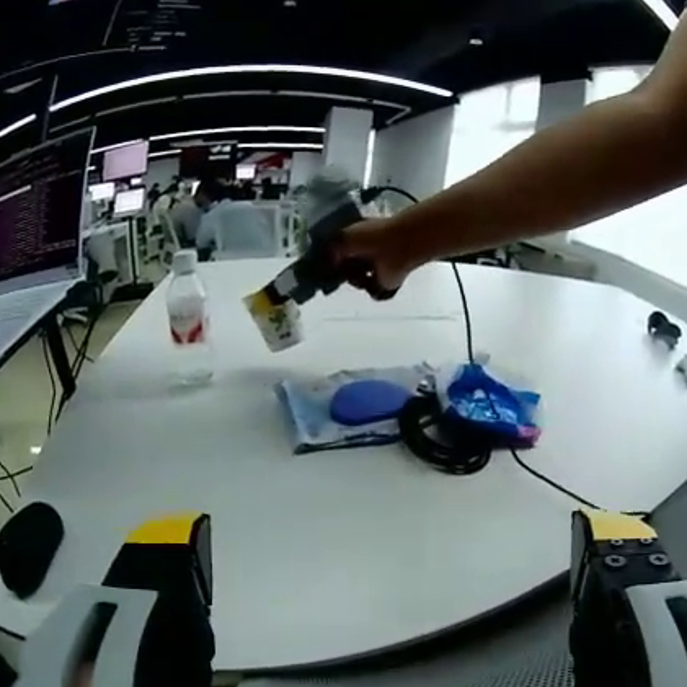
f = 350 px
Question: How much distance lies between the paper cup near (x=278, y=323) and the plastic bottle near (x=185, y=296), point to point (mm)? A rough figure will do.
Answer: 125

Question: Do you know how wide the paper cup is (mm)? A rough figure will do.
Answer: 56

